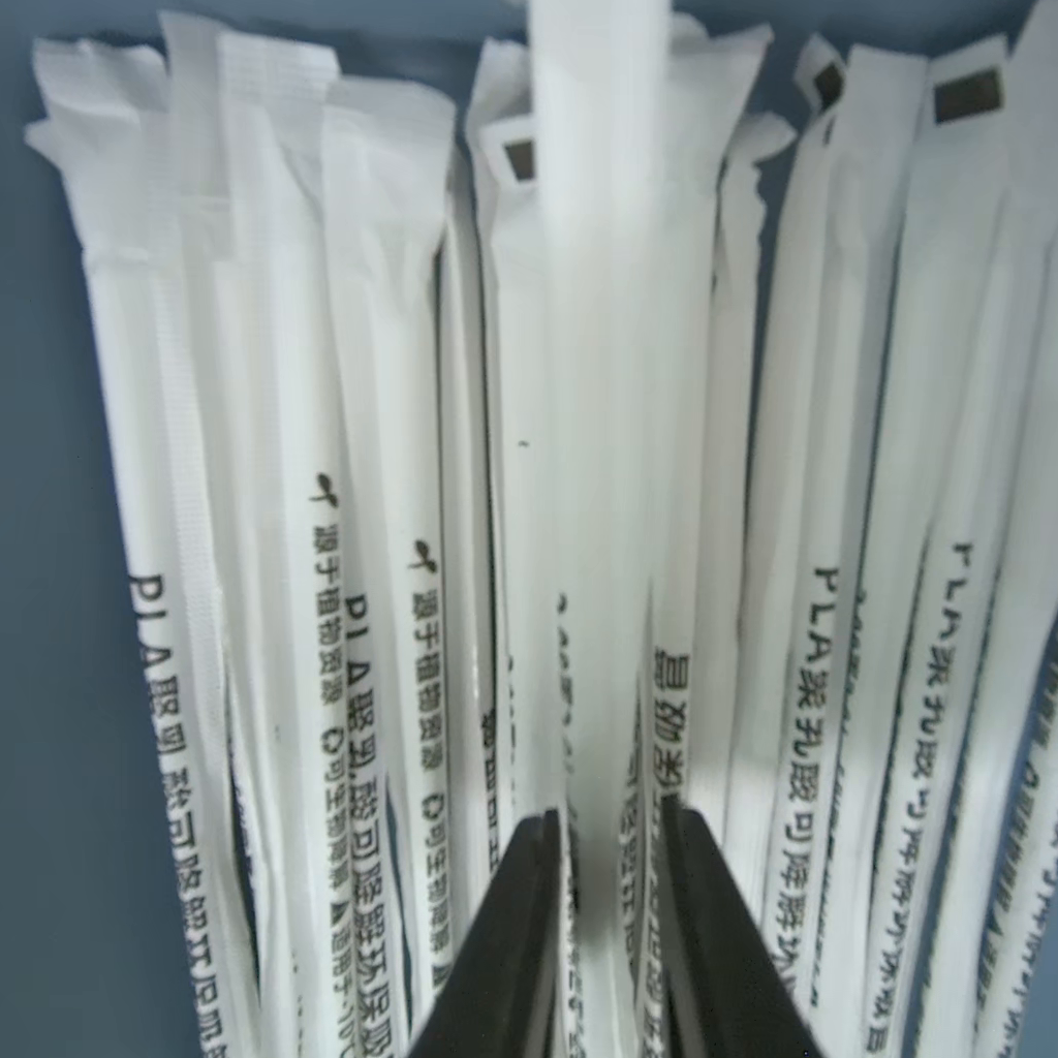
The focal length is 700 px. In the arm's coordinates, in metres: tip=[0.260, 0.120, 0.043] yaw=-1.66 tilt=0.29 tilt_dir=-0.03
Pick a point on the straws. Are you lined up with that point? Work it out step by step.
Straws: at (371, 409)
Where the gripper would land: (604, 853)
Offset right in the picture ≈ -0.033 m
Offset up in the picture ≈ 0.056 m
Picture right, in the arm's axes = (cos(yaw), sin(yaw)) = (cos(-1.66), sin(-1.66)) = (-0.089, -0.996)
Picture up, in the arm's axes = (-sin(yaw), cos(yaw)) = (0.996, -0.089)
Move = offset right × picture right + offset up × picture up = -0.033 × (-0.089, -0.996) + 0.056 × (0.996, -0.089) = (0.059, 0.028) m
Target = tip + move = (0.260, 0.120) + (0.059, 0.028) = (0.319, 0.148) m
Distance to move = √(0.059² + 0.028²) = 0.065 m
Lined up (within 0.02 m)? 0.065 ≥ 0.02, so no
